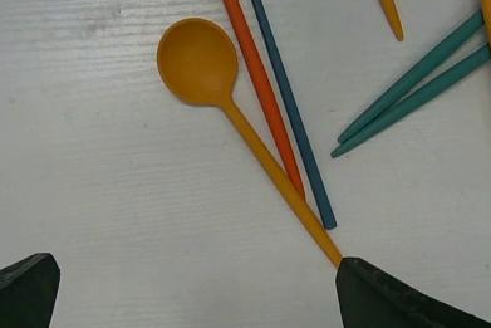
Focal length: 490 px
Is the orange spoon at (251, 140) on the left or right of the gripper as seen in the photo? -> right
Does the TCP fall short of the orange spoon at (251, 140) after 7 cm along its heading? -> Yes.
